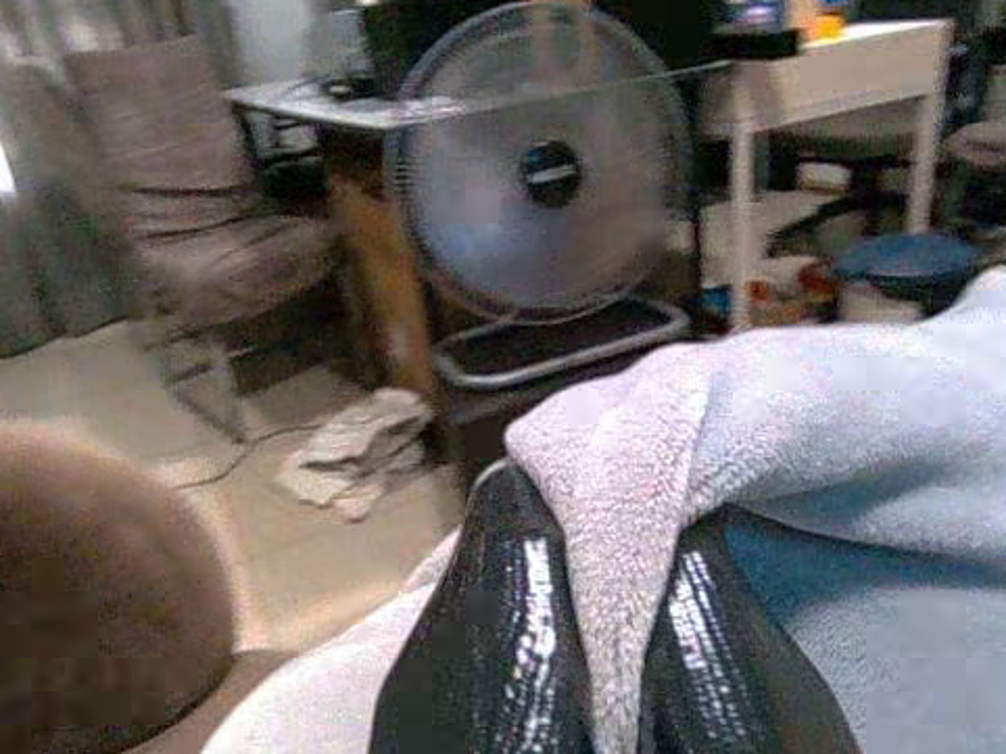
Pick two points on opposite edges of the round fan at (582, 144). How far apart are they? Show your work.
True size ≈ 42.8 cm
Endpoints: (405, 216), (682, 105)
Apparent size = √((682 - 405)² + (216 - 105)²) = 298 px
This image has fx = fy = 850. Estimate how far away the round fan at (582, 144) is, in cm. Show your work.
Distance = focal length · true size / apparent size = 850 · 42.8 / 298 = 122.1 cm
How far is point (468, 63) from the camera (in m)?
1.137
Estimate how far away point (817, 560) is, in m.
0.104
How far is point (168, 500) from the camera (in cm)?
67.9
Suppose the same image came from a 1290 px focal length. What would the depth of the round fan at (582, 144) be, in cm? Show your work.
Distance = focal length · true size / apparent size = 1290 · 42.8 / 298 = 185.3 cm
